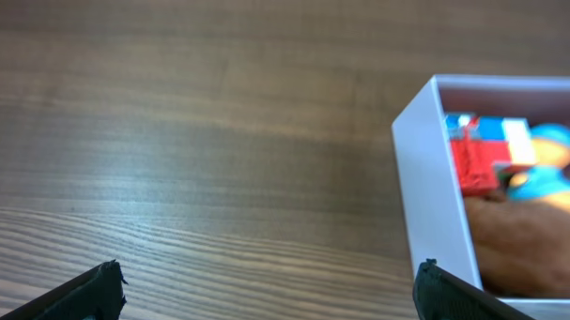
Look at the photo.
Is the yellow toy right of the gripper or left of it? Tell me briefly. For alignment with the yellow toy, the direction of travel is right.
